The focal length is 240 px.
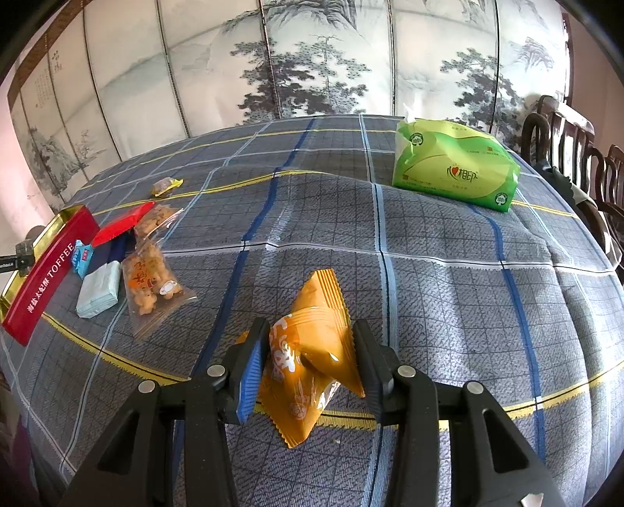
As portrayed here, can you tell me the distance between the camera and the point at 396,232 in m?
0.176

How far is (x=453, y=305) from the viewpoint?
0.131 meters

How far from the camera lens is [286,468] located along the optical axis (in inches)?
3.22

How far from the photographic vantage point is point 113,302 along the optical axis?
0.508ft

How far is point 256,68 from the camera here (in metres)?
0.704

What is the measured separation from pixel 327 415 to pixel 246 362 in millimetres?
55

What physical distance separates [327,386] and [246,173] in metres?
0.269

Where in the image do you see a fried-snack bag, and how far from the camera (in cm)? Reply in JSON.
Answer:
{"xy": [150, 280], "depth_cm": 15.0}

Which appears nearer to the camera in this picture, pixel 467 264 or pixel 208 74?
pixel 467 264

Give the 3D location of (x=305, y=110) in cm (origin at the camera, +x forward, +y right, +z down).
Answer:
(85.1, -2.2, -63.8)

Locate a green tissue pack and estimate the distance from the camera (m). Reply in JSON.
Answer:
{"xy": [454, 171], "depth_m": 0.184}

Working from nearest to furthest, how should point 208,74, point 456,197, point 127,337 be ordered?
point 127,337 → point 456,197 → point 208,74

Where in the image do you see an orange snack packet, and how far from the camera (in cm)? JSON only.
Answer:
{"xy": [312, 351], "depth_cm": 9.0}

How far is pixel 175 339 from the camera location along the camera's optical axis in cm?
13.3

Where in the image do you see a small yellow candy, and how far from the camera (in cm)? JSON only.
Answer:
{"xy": [167, 185], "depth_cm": 26.6}

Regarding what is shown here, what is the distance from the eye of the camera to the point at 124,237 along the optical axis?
0.210 meters

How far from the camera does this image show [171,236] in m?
0.213

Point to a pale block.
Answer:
(100,290)

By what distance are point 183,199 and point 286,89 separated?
0.809m

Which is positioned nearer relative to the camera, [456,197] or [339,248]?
[339,248]

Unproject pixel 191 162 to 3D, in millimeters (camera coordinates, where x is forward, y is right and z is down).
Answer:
(365, -215, -183)

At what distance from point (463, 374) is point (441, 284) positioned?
0.205 feet

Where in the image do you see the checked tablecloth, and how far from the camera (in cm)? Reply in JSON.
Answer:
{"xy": [449, 292], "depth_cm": 13.8}
